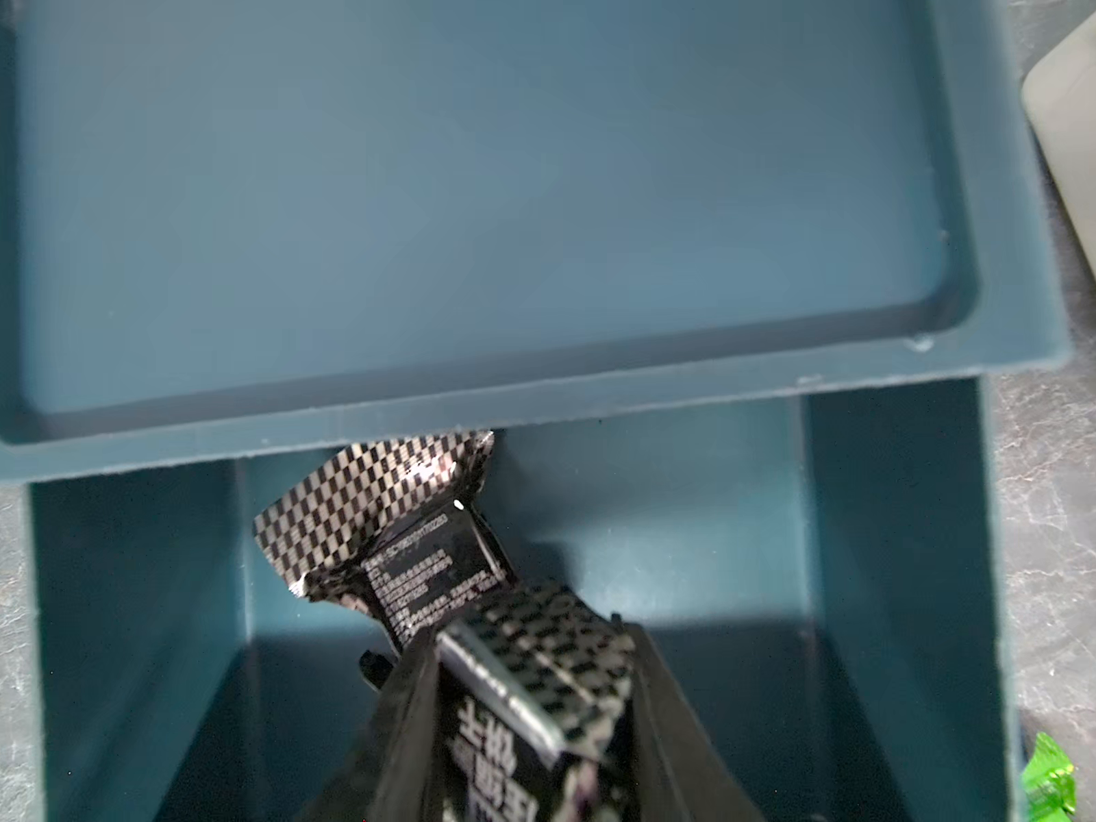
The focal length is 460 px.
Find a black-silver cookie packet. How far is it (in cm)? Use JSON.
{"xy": [375, 538], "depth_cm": 13.0}
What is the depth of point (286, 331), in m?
0.081
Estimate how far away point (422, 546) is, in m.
0.128
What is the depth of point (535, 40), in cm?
8.0
